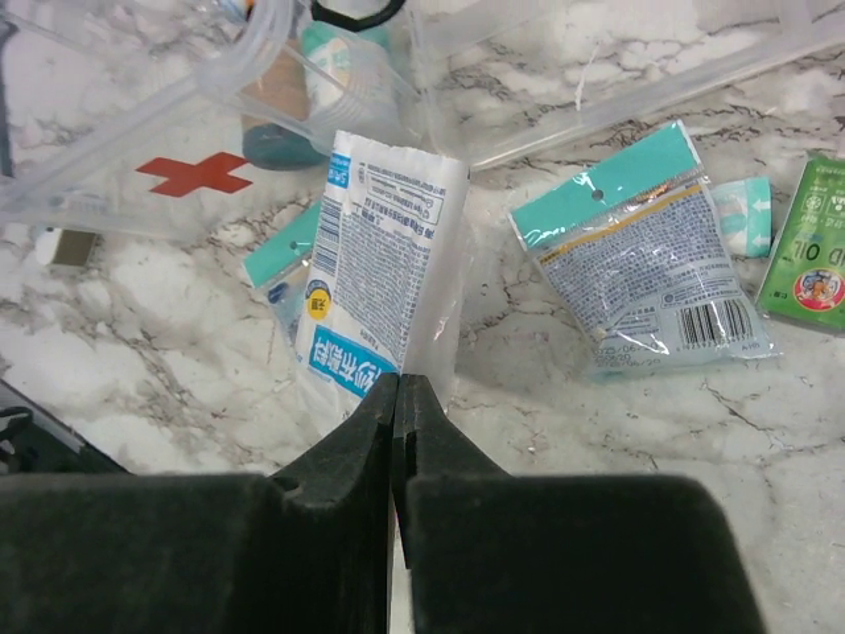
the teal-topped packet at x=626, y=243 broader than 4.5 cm Yep
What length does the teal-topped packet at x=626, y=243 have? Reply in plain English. The real-world length of the teal-topped packet at x=626, y=243 comes to approximately 9.1 cm.
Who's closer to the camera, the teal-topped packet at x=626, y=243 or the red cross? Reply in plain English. The teal-topped packet at x=626, y=243 and the red cross differ in depth, and the closer of them is the teal-topped packet.
